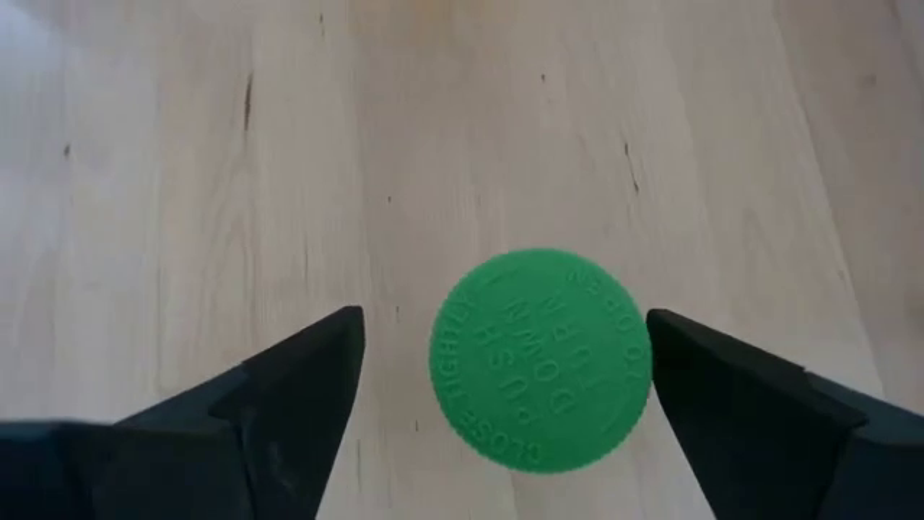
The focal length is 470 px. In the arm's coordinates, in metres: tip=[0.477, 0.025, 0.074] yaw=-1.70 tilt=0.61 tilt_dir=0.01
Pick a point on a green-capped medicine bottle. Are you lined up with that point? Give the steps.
Green-capped medicine bottle: pixel (542, 358)
Where the gripper would land, going straight down: (505, 334)
Gap right in the image ≈ 0.007 m
Gap up in the image ≈ -0.006 m
Image right, in the arm's axes = (cos(yaw), sin(yaw)) = (cos(-1.70), sin(-1.70)) = (-0.129, -0.992)
Image up, in the arm's axes = (-sin(yaw), cos(yaw)) = (0.992, -0.129)
Move = gap right * image right + gap up * image up = 0.007 * (-0.129, -0.992) + (-0.006) * (0.992, -0.129) = (-0.007, -0.006) m
Target = tip + move = (0.477, 0.025) + (-0.007, -0.006) = (0.470, 0.019) m
Distance to move = sqrt((-0.007)^2 + (-0.006)^2) = 0.009 m
Lined up (within 0.02 m)? 0.009 < 0.02, so yes
